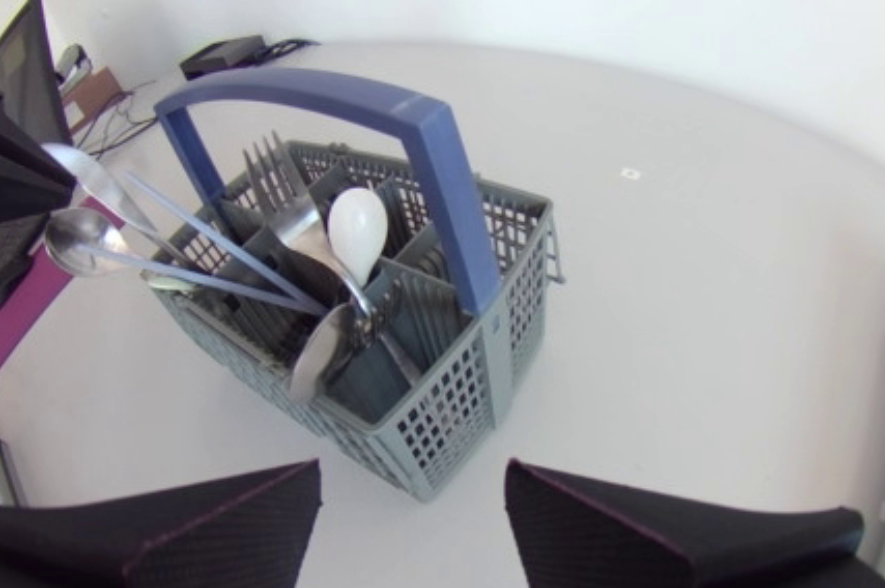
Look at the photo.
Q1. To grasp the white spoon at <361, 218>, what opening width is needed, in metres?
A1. 0.030 m.

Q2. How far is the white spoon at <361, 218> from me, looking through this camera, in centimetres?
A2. 21.5 cm.

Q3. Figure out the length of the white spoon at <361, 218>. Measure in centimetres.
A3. 4.7 cm.

